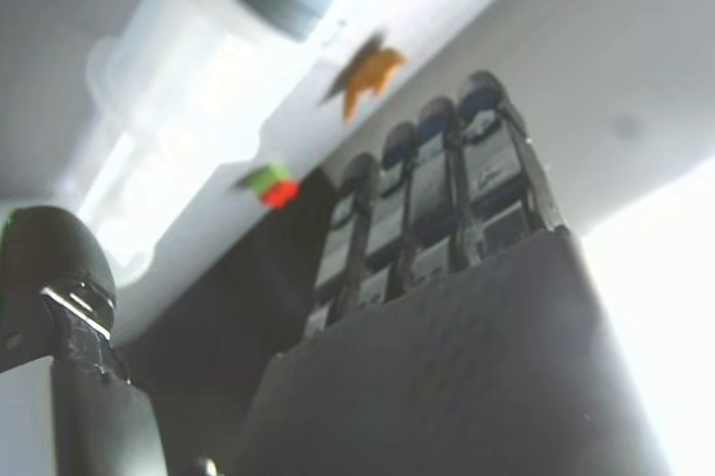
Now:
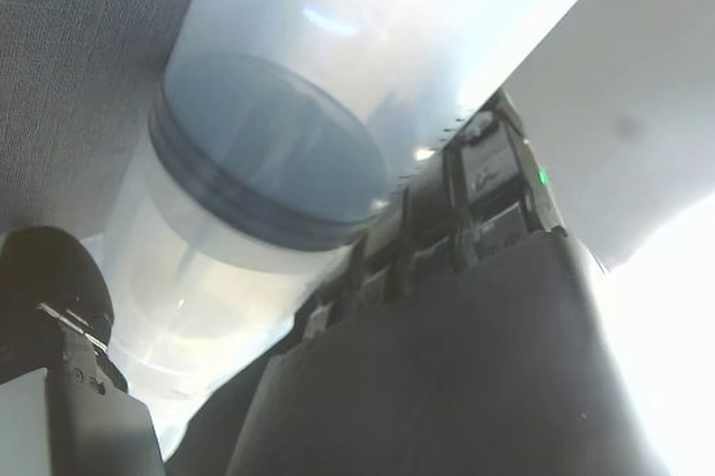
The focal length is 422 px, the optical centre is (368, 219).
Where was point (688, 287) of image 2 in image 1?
[617, 282]
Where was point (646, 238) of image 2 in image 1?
[585, 231]
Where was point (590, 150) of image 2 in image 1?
[547, 143]
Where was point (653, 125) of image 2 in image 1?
[603, 128]
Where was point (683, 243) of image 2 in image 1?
[616, 239]
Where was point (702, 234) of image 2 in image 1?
[634, 233]
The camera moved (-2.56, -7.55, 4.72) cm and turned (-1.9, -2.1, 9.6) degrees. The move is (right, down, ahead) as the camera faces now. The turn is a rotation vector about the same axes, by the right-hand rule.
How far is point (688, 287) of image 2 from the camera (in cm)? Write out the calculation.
Same point in image 1: (617, 282)
Lens distortion: small
With the camera's turn undone = (617, 282) rotated by (1.9, 2.1, -9.6) degrees = (644, 225)
Shift in y = 225 - 287 = -62 px
Pixels from centre = 225 - 219 = 6 px
Depth = (focal length * move down - pixels from centre * move ahead) / shift = (422 * (-7.55) - 6 * 4.72) / (-62) = (-3186.1 - 28.32) / (-62) = -3214.42 / (-62) = 51.8 cm
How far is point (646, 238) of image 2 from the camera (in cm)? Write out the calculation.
Same point in image 1: (585, 231)
Lens distortion: small
With the camera's turn undone = (585, 231) rotated by (1.9, 2.1, -9.6) degrees = (603, 179)
Shift in y = 179 - 238 = -59 px
Pixels from centre = 179 - 219 = -40 px
Depth = (focal length * move down - pixels from centre * move ahead) / shift = (422 * (-7.55) - (-40) * 4.72) / (-59) = (-3186.1 - (-188.8)) / (-59) = -2997.3 / (-59) = 50.8 cm
